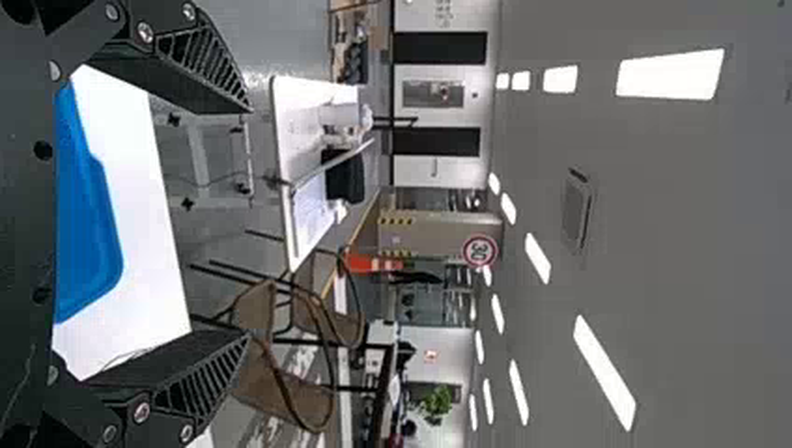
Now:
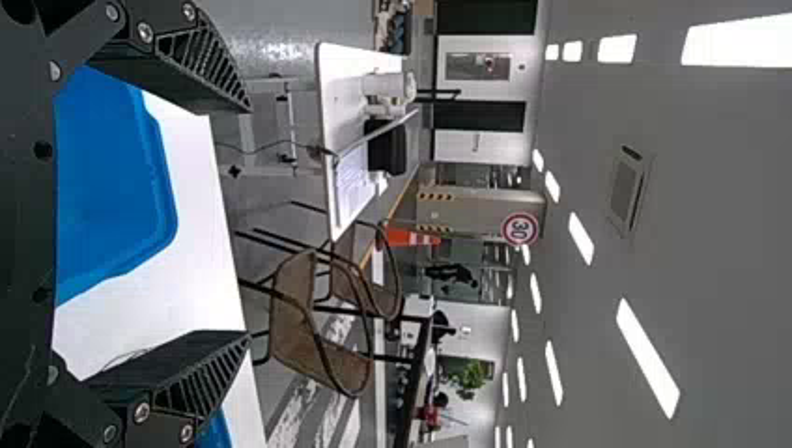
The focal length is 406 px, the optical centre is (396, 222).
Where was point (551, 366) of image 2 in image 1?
[517, 386]
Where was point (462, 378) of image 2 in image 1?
[429, 403]
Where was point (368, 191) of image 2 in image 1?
[327, 219]
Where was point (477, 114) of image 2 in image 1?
[434, 140]
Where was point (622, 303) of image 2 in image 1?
[579, 320]
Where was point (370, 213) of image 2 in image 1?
[330, 241]
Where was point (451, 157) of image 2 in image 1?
[410, 182]
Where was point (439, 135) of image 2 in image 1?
[398, 160]
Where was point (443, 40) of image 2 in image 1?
[399, 69]
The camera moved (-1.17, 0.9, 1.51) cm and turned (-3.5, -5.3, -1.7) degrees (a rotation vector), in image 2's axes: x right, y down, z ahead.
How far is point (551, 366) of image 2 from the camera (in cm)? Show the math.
Same point in image 1: (517, 386)
Lens distortion: small
Corrected for the turn = (517, 386) rotated by (3.5, 5.3, 1.7) degrees = (551, 367)
Parallax in y = 367 − 366 = 1 px, too small to triangulate
Estimated depth ≈ 634.4 cm
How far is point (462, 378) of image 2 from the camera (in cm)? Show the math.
Same point in image 1: (429, 403)
Lens distortion: small
Corrected for the turn = (429, 403) rotated by (3.5, 5.3, 1.7) degrees = (461, 377)
Parallax in x = 461 − 462 = -1 px, too small to triangulate
Estimated depth ≈ 1009.9 cm
